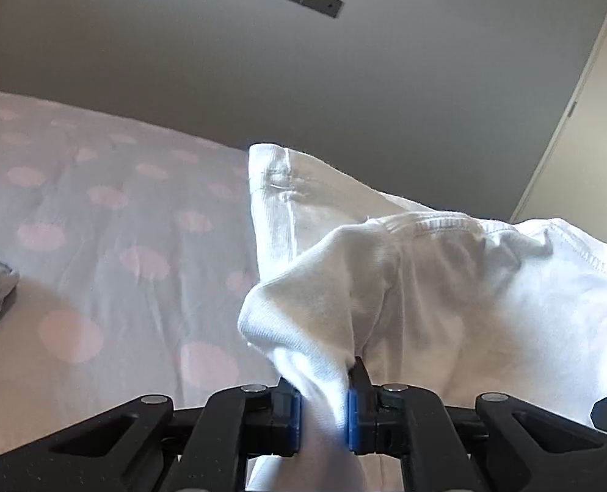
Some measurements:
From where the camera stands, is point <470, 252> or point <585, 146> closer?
point <470, 252>
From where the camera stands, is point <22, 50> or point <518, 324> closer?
point <518, 324>
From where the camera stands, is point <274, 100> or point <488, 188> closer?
point <274, 100>
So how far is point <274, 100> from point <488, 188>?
1.3 metres
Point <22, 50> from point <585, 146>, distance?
2.7 metres
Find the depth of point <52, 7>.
1.5 metres
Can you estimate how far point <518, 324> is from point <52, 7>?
2.0 metres
